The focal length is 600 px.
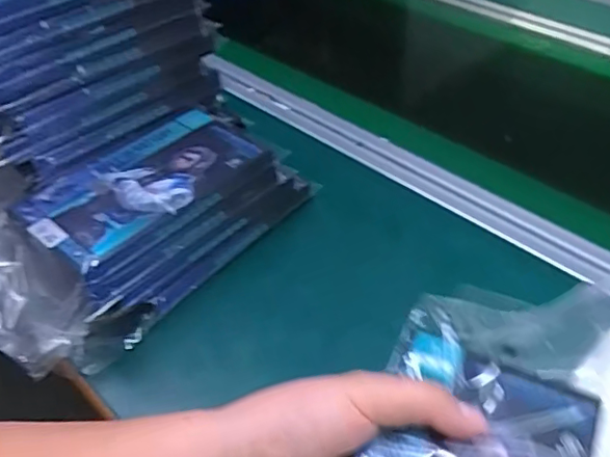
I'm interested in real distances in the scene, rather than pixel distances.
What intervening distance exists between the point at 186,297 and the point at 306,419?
20.3 centimetres

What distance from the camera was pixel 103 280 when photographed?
1.258ft

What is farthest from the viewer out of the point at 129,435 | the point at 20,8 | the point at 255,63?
the point at 255,63

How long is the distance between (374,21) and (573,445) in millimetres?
906

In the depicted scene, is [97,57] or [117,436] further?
[97,57]

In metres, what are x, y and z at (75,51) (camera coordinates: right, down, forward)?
(-0.158, -0.122, 0.417)

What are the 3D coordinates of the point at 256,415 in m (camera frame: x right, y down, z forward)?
(-0.021, 0.083, 0.264)

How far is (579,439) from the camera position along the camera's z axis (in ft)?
0.840

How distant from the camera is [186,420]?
27.6cm

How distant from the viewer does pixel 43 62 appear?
16.13 inches

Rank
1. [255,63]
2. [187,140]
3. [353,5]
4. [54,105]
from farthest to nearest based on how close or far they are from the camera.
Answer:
[353,5] → [255,63] → [187,140] → [54,105]

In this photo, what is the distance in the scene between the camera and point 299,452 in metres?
0.254

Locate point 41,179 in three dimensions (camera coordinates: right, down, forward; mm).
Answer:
(-190, -36, 439)

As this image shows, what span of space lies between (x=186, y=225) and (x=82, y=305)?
3.32 inches

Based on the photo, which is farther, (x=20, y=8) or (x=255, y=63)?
(x=255, y=63)

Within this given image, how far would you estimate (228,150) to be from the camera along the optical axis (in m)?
0.449

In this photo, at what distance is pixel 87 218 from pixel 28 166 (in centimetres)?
7.2

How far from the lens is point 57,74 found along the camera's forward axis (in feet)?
1.379

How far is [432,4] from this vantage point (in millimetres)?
820

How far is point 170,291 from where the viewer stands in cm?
42.6

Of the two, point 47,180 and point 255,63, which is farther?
point 255,63

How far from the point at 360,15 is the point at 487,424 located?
0.866m

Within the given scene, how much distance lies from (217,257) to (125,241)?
3.15 inches
